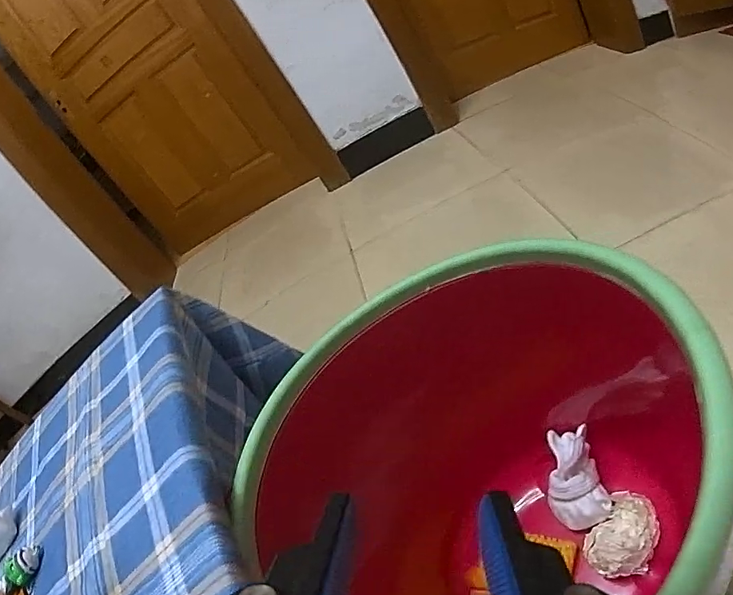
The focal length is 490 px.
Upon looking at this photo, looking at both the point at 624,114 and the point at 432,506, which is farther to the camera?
the point at 624,114

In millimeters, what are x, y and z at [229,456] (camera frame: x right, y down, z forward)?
(-84, 92, 274)

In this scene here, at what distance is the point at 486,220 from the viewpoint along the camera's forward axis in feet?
4.008

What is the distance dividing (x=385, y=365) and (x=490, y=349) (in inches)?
2.69

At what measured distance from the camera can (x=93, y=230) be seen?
1.690 meters

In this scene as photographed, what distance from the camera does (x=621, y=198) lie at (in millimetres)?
1039

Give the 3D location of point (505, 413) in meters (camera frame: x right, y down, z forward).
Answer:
(0.105, 0.086, 0.352)

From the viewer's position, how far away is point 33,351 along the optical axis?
74.50 inches

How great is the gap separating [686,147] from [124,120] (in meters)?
1.972

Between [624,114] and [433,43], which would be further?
[433,43]

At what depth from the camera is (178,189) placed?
6.490 ft

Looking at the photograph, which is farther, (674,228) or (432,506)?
(674,228)

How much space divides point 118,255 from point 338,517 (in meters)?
1.961

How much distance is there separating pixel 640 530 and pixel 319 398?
0.825ft

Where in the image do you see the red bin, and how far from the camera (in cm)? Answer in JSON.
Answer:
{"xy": [439, 417], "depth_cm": 33.9}

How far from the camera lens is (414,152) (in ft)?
5.624

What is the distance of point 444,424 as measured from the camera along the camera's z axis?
0.344 meters

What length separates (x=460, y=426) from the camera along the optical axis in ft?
1.148
